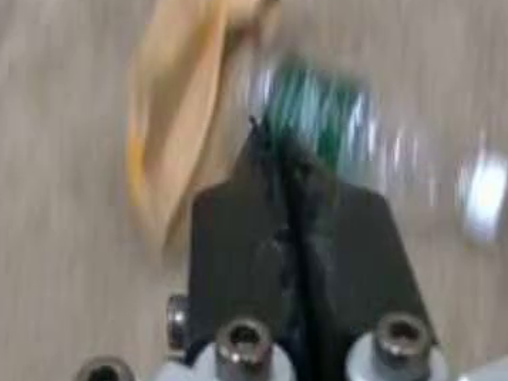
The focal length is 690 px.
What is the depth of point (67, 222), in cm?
50.9
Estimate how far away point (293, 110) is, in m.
0.423
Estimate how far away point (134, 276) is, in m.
0.467
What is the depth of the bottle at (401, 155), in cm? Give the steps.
True span: about 17.8 cm
Opposite edges: (235, 75), (506, 206)
Span in the image = sqrt((506 - 235)^2 + (206 - 75)^2) = 301 px
Distance from the camera = focal length * true span / span in the image = 690 * 17.8 / 301 = 40.8 cm
